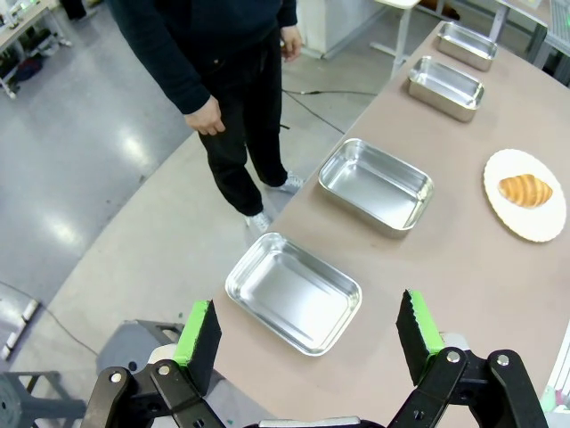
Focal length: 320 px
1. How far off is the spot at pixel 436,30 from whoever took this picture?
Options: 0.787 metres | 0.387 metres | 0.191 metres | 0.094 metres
0.787 metres
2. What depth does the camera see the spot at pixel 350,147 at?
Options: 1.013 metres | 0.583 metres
0.583 metres
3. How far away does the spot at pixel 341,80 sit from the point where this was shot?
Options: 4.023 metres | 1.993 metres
1.993 metres
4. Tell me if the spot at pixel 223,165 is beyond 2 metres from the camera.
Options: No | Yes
No
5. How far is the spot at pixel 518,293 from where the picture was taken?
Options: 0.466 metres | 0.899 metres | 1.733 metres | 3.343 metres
0.466 metres
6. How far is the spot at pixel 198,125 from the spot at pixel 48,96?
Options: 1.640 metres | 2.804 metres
2.804 metres
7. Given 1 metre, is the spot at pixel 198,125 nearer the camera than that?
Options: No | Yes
Yes
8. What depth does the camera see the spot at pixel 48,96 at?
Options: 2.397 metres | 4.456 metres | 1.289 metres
2.397 metres
